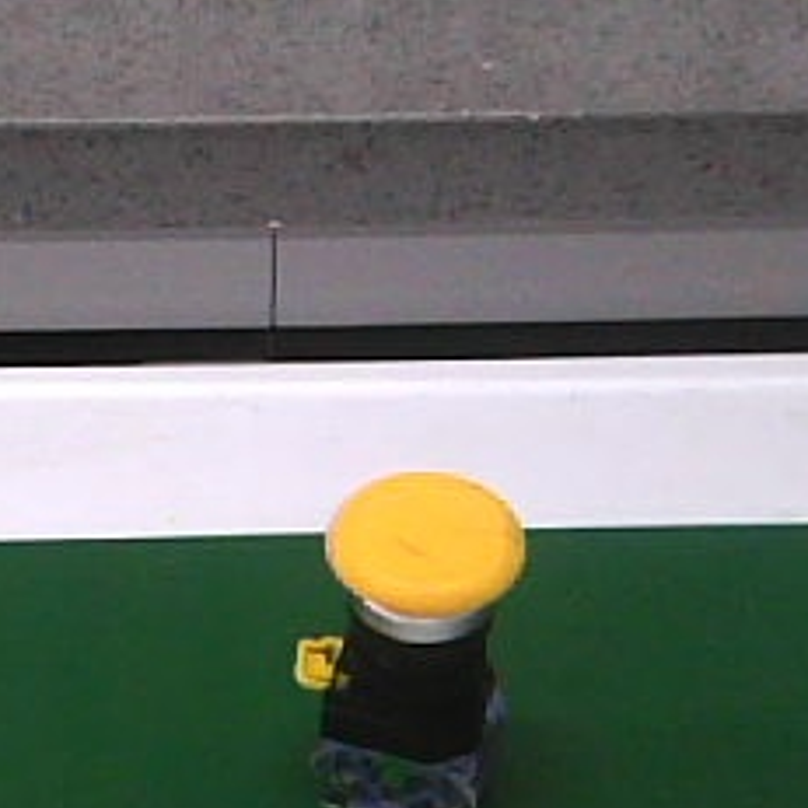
How wide should I open the fingers to get around the yellow button at pixel x=424, y=543 (metres)?
Answer: 0.037 m.
What is the depth value of the yellow button at pixel x=424, y=543 (metres)?
Answer: 0.332 m.
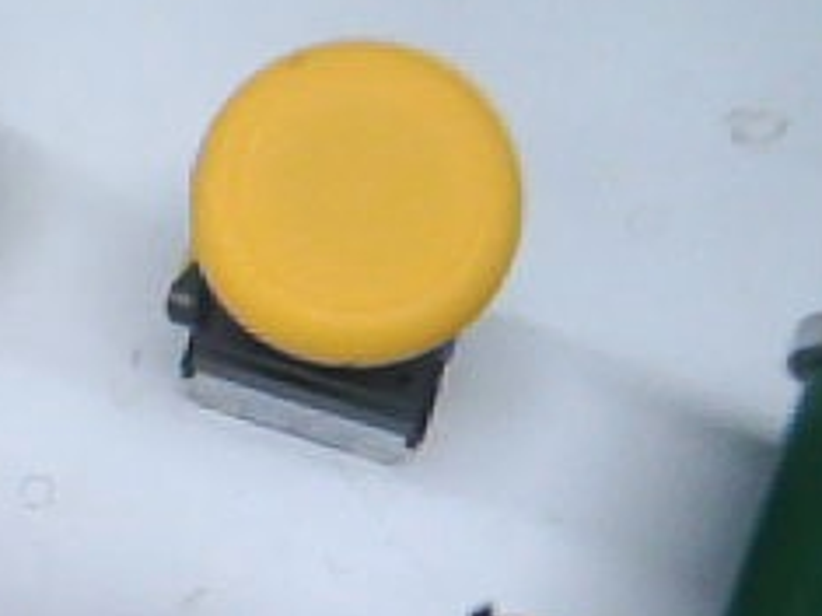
What is the depth value of the yellow button at pixel x=358, y=169 (metres)?
Answer: 0.196 m.
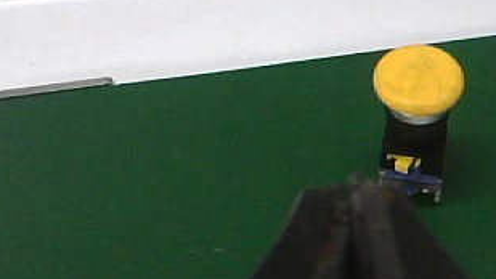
What is the depth value of the yellow button (metres)?
Answer: 0.328 m.
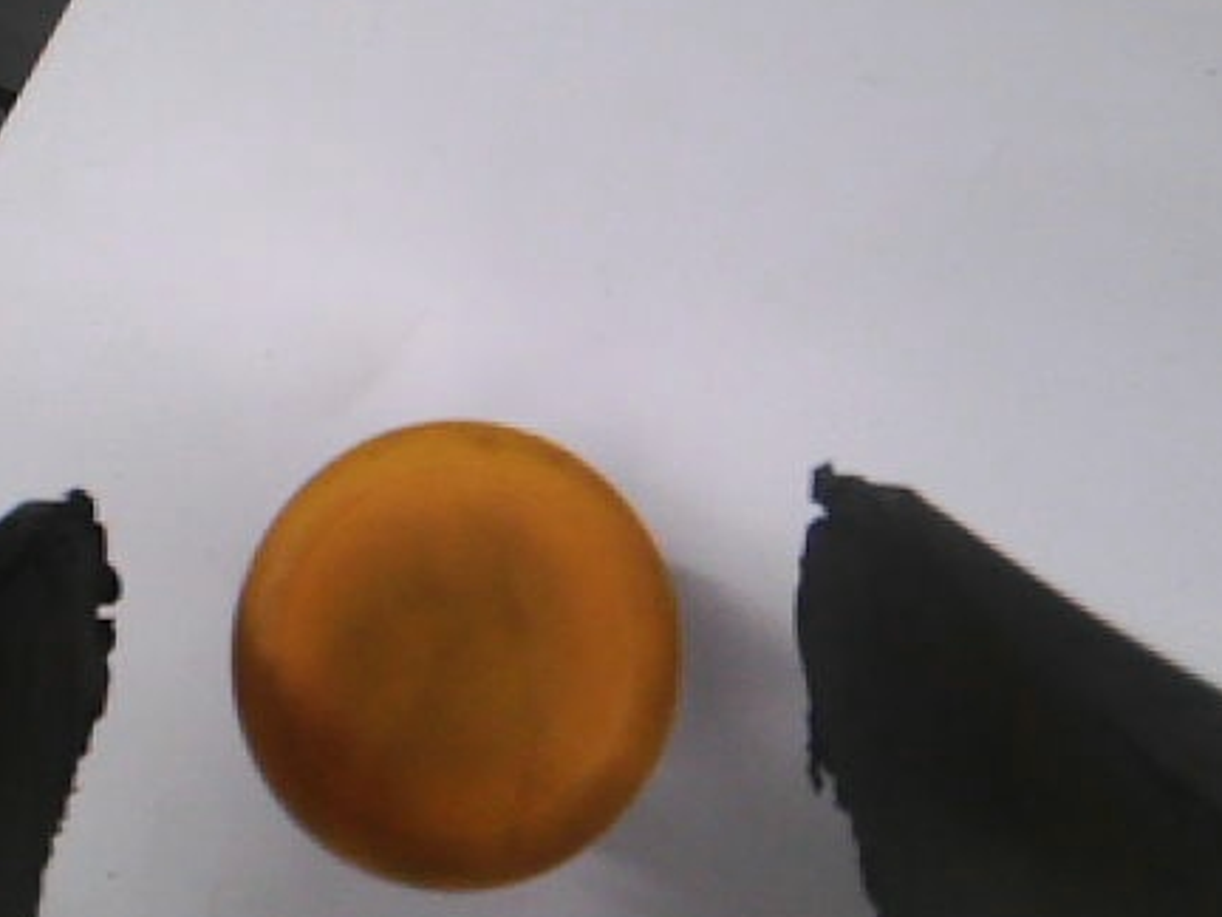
What is the depth value of the yellow button (metres)?
Answer: 0.116 m.
